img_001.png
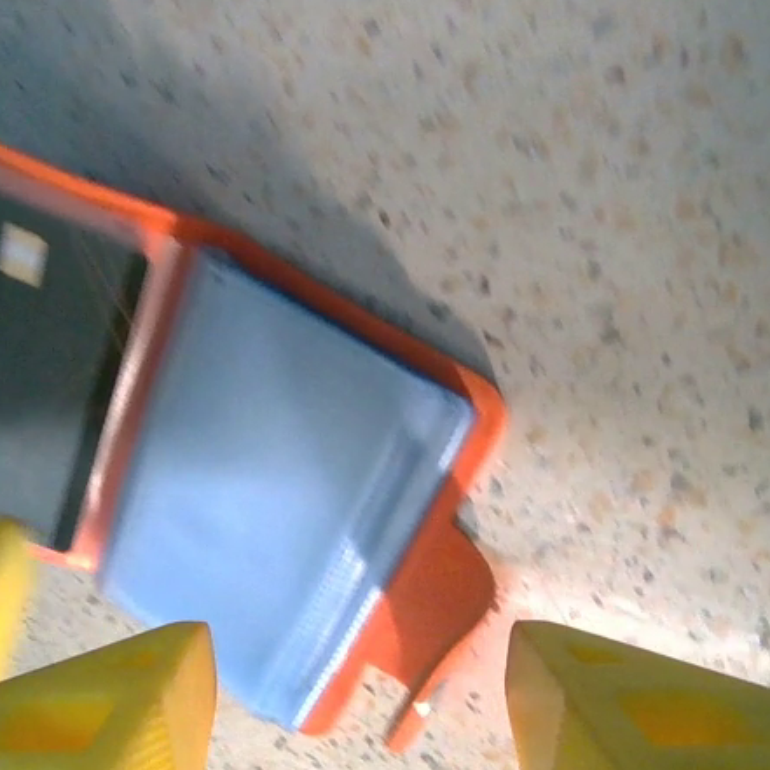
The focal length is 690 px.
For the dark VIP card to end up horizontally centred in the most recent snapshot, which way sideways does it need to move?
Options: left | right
right
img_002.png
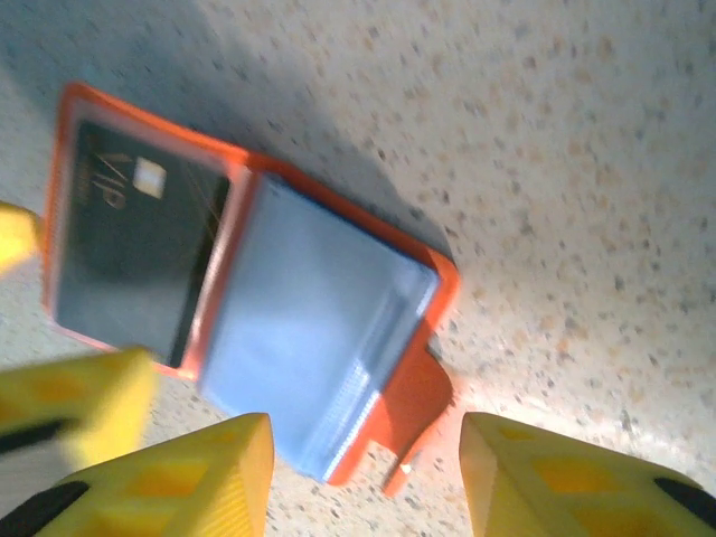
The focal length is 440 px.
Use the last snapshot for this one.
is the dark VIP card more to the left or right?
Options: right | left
left
